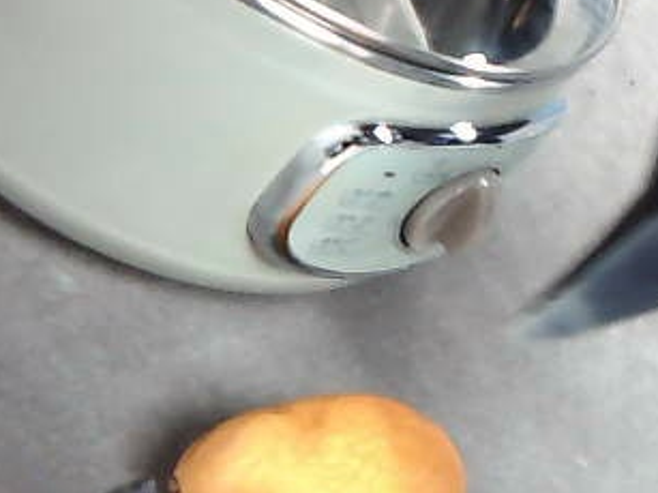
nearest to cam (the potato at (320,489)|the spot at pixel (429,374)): the potato at (320,489)
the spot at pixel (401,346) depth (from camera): 399 millimeters
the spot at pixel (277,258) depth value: 323 millimeters
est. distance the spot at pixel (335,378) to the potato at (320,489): 89 millimeters
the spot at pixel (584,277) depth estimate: 280 millimeters
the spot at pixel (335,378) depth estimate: 373 millimeters
